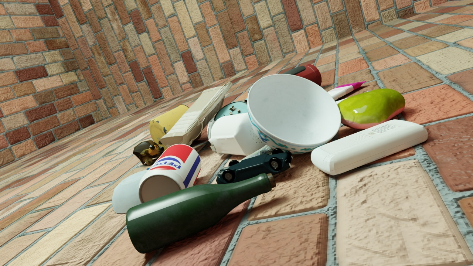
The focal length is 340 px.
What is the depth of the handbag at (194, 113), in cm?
73.5
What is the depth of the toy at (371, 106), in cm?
52.7
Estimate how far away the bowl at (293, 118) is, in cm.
53.4
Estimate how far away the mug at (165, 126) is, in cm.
85.9
